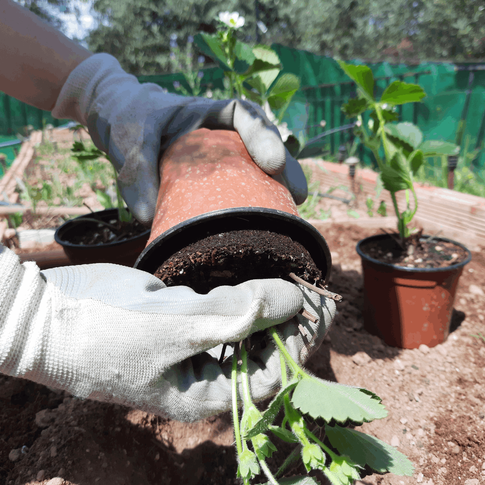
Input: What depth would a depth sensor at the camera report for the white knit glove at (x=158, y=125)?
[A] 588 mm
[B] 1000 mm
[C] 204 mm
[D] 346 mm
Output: D
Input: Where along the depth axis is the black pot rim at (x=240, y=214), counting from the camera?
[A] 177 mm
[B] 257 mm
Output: B
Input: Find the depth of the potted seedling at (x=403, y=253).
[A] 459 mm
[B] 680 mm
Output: A
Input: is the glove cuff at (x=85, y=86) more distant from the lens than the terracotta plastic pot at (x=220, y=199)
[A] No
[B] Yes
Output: B
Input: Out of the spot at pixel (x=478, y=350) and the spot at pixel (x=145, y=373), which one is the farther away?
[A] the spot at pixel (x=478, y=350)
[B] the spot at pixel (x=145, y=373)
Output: A
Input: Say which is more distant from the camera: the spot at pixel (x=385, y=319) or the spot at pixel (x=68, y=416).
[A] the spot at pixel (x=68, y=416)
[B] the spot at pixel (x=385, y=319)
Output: B
